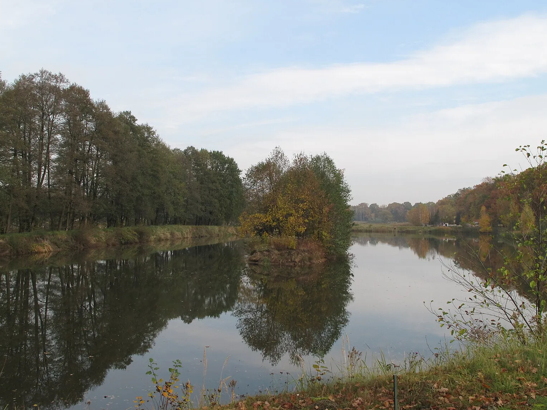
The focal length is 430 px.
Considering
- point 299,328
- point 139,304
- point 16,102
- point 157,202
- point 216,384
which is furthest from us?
point 157,202

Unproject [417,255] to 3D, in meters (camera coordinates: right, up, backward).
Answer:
(13.33, -4.72, -39.77)

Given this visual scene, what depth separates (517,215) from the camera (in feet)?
30.5

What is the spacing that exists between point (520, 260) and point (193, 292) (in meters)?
14.3

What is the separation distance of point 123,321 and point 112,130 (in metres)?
29.8

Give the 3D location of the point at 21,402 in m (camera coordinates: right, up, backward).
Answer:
(-4.61, -3.61, -7.88)

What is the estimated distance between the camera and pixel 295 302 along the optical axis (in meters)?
17.3

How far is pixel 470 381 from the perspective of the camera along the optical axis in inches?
259

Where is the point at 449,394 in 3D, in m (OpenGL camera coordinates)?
(2.54, -2.74, -6.21)

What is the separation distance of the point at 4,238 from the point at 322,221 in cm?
2245

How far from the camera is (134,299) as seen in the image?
57.5 feet

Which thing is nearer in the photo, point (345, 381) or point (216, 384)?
point (345, 381)

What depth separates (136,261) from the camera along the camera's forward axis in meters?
30.5

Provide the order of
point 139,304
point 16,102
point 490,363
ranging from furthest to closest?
1. point 16,102
2. point 139,304
3. point 490,363

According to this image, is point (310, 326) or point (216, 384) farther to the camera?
point (310, 326)

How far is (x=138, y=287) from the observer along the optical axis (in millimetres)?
20029

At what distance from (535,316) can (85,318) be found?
508 inches

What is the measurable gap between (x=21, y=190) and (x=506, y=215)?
3161cm

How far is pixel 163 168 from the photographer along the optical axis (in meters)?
49.8

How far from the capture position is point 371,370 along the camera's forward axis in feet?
27.3

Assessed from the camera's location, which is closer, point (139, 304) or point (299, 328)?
point (299, 328)

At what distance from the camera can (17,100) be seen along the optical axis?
3207cm

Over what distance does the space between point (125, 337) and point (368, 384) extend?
300 inches
